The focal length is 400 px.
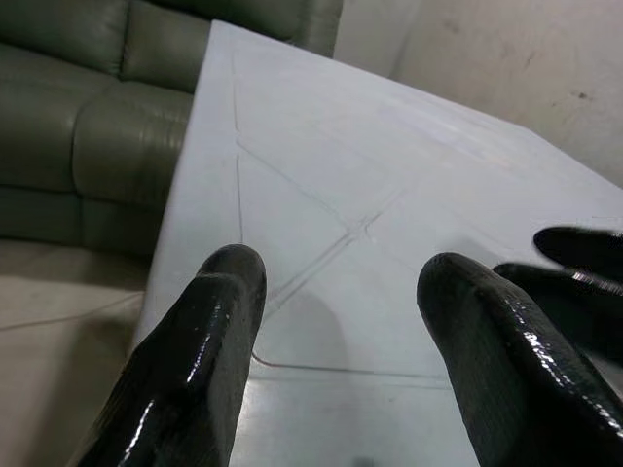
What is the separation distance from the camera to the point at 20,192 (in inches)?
34.21

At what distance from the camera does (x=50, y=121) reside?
2.689ft

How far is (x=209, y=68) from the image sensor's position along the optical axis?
1.420ft

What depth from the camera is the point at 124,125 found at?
865 mm

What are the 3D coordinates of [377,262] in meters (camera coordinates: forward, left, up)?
(0.204, -0.031, -0.015)

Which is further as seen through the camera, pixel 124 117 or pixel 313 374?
pixel 124 117

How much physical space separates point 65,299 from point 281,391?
996 millimetres

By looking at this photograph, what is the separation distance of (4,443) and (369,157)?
87.1 cm

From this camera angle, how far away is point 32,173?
2.742 ft

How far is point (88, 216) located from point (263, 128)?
787mm

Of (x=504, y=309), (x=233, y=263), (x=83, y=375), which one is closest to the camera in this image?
(x=504, y=309)

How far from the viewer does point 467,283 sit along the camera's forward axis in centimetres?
8.1

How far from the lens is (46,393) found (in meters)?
0.795

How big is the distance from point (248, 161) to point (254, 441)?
0.617 ft

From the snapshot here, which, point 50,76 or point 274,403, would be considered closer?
point 274,403

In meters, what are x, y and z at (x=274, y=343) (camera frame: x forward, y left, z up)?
(0.134, 0.014, -0.038)

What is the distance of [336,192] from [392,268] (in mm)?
80

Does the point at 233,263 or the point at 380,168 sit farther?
the point at 380,168

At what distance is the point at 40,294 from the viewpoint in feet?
2.985

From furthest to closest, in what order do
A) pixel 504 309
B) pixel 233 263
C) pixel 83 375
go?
pixel 83 375 > pixel 233 263 > pixel 504 309

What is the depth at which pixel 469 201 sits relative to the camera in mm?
342

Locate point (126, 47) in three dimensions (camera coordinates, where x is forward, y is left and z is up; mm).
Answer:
(1139, 552, 539)

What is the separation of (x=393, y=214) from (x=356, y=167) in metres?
0.071
